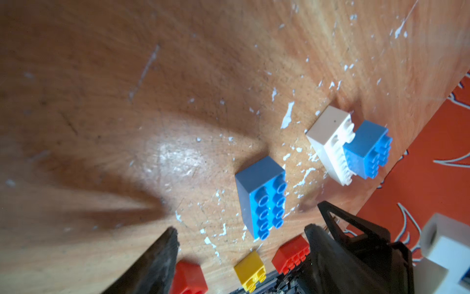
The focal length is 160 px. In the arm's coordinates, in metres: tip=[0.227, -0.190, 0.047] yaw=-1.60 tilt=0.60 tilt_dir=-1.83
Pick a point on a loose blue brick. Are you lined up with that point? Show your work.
Loose blue brick: pixel (264, 196)
Spot straight below the gripper: (213, 197)
Gap right in the picture ~ 0.027 m
Gap up in the picture ~ 0.007 m
Picture right, in the arm's axes = (cos(yaw), sin(yaw)) = (cos(-1.60), sin(-1.60)) = (-0.029, -1.000)
Picture up, in the arm's axes = (-sin(yaw), cos(yaw)) = (1.000, -0.029)
Move = gap right * picture right + gap up * picture up = 0.027 * (-0.029, -1.000) + 0.007 * (1.000, -0.029) = (0.006, -0.027) m
Target = tip + move = (0.227, -0.190) + (0.006, -0.027) = (0.233, -0.217) m
Length of the move = sqrt(0.006**2 + (-0.027)**2) = 0.028 m
Lined up (within 0.02 m)? 0.028 >= 0.02, so no
